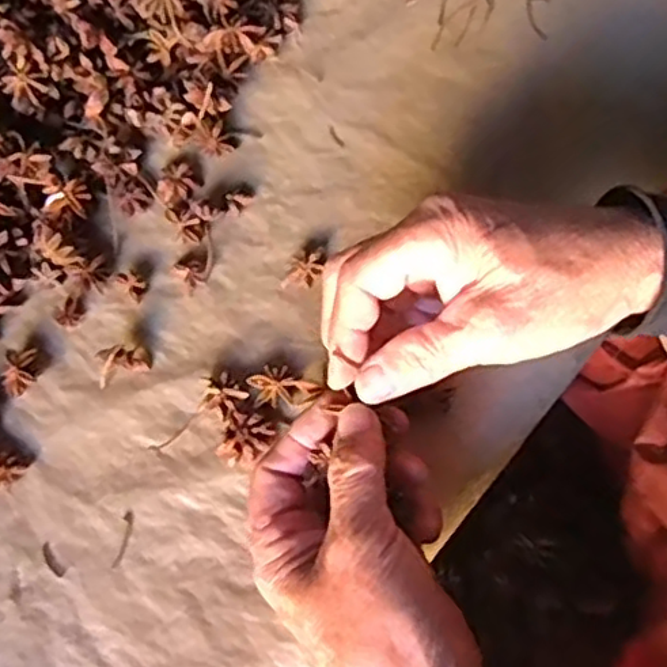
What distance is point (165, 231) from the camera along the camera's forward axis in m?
0.448

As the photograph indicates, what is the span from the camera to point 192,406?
40.7 cm

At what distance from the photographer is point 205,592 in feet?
1.234

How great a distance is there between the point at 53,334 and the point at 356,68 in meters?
0.228

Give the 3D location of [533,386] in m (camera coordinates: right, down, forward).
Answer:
(0.100, 0.026, 0.400)

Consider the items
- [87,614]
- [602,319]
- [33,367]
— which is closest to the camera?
[602,319]

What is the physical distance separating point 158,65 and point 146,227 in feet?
0.343

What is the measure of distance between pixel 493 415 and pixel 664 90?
0.210 meters

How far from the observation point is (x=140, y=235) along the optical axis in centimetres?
44.7

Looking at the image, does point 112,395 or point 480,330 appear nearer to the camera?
point 480,330

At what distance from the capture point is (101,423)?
40.8cm

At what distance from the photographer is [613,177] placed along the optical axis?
422 millimetres

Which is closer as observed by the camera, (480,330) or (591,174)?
(480,330)

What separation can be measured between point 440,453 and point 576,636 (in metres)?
0.297

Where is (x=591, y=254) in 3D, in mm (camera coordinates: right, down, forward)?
(96, -29, 298)

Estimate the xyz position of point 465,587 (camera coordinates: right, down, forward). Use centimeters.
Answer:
(9.9, 19.0, 59.9)

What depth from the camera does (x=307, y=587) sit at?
0.981 ft

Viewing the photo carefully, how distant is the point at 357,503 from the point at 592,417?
1.459 ft

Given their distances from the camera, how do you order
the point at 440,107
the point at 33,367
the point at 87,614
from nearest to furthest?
the point at 87,614
the point at 33,367
the point at 440,107

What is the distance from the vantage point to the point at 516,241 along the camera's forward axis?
301 millimetres

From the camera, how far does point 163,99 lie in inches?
17.86

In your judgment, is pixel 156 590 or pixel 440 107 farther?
pixel 440 107

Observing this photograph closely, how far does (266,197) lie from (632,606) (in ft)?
1.370
